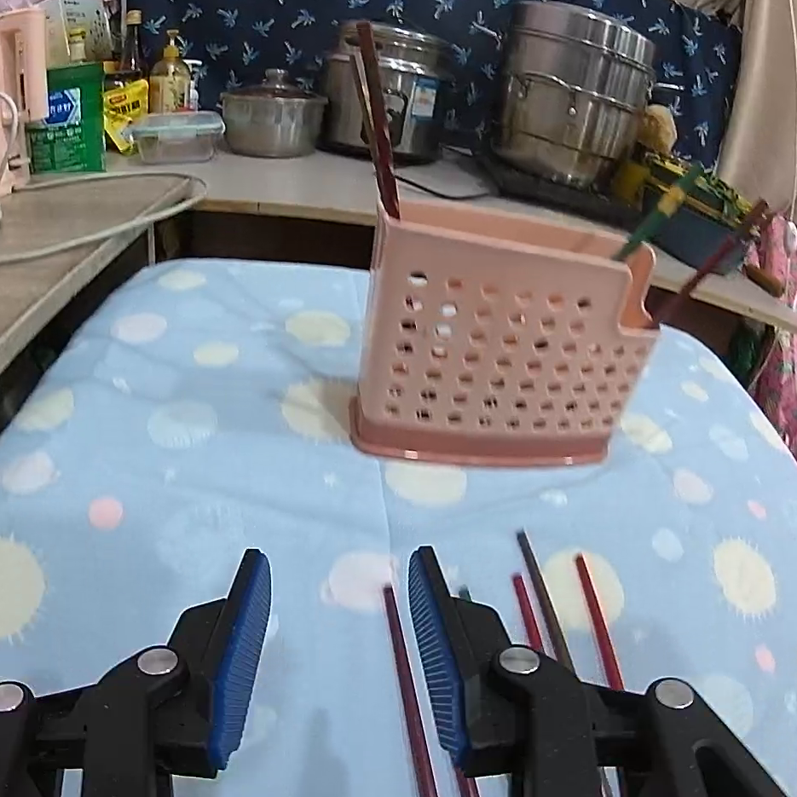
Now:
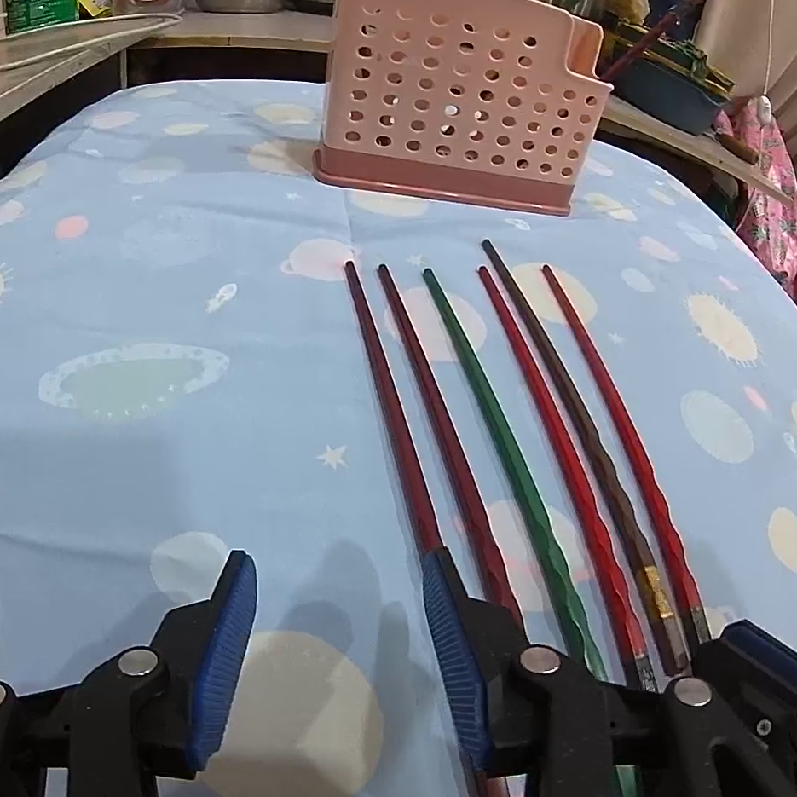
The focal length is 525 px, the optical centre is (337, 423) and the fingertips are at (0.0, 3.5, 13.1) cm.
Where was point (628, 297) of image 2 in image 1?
[656, 571]
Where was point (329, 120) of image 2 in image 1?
[368, 378]
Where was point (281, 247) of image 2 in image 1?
[320, 562]
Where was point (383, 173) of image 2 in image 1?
[421, 443]
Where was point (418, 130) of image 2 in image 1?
[460, 403]
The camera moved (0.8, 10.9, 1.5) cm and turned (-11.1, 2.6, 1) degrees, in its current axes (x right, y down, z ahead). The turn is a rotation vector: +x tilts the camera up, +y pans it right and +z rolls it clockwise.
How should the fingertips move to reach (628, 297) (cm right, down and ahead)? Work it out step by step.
Match in image 1: (656, 571)
Lens distortion: too large to triangulate
Depth ≈ 27.3 cm
Right of the camera ≈ 17.4 cm
Down from the camera ≈ -7.6 cm
From the fingertips = (right, down, depth) - fingertips = (17.4, -7.6, 27.3) - (0.0, 3.5, 13.1) = (17.4, -11.1, 14.2) cm
Between the fingers? no
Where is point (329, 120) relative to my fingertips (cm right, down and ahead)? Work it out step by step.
Match in image 1: (368, 378)
Lens distortion: too large to triangulate
Depth ≈ 28.4 cm
Right of the camera ≈ -0.5 cm
Down from the camera ≈ -18.6 cm
From the fingertips = (right, down, depth) - fingertips = (-0.5, -18.6, 28.4) - (0.0, 3.5, 13.1) = (-0.5, -22.1, 15.3) cm
Between the fingers? no
